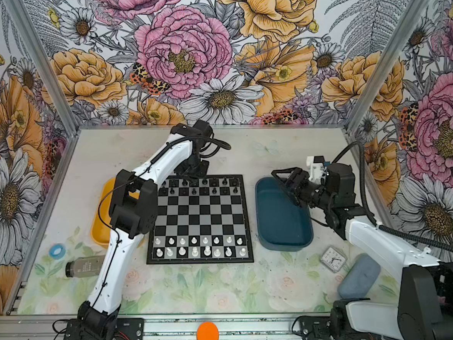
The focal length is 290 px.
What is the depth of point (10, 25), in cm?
87.1
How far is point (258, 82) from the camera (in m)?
1.115
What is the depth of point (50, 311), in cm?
79.1
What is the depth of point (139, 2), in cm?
89.0
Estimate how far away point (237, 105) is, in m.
1.188
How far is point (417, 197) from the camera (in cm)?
90.8
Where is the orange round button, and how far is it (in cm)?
(207, 334), 67.0 cm
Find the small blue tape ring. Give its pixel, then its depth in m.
(57, 251), 0.899 m
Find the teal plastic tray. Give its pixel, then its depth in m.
(284, 224), 0.932 m
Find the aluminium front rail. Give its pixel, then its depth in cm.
(20, 334), 76.9 cm
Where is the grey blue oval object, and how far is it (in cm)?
(359, 279), 81.2 cm
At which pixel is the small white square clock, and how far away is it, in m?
(332, 258), 0.863 m
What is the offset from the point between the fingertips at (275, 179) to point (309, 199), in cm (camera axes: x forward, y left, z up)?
-10.9, -6.0, -4.3
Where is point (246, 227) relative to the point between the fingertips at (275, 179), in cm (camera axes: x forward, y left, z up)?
5.9, 7.7, -15.6
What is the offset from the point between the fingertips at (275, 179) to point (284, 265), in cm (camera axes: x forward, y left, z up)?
0.0, -2.6, -25.7
